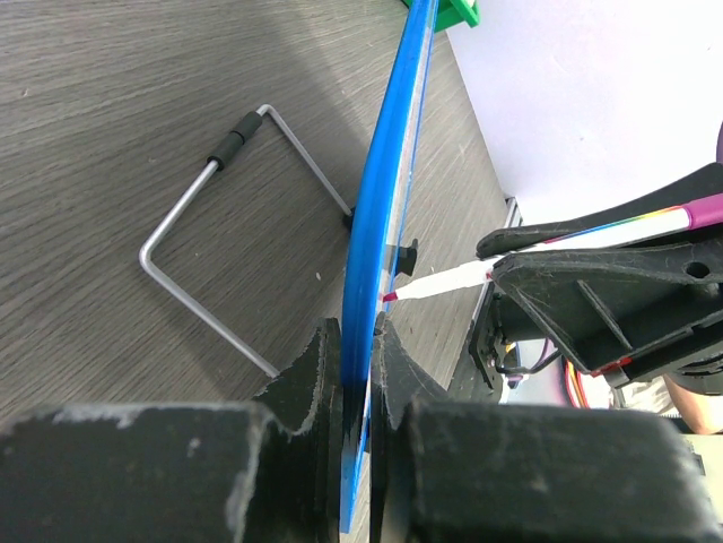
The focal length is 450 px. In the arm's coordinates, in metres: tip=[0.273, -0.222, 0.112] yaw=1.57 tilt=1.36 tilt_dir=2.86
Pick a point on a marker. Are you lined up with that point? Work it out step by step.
Marker: pixel (704, 212)
Where the gripper would land if lowered vertically: (182, 357)
Error right in the image ≈ 0.101 m
Error up in the image ≈ 0.051 m
Image right, in the arm's axes = (cos(yaw), sin(yaw)) = (cos(1.57), sin(1.57)) = (0.001, 1.000)
Image up, in the arm's axes = (-sin(yaw), cos(yaw)) = (-1.000, 0.001)
Move = error right * image right + error up * image up = 0.101 * (0.001, 1.000) + 0.051 * (-1.000, 0.001) = (-0.051, 0.101) m
Goal = tip + move = (0.273, -0.222) + (-0.051, 0.101) = (0.222, -0.121) m
Distance to move = sqrt((-0.051)^2 + 0.101^2) = 0.113 m
Lined up (within 0.02 m)? 0.113 >= 0.02, so no
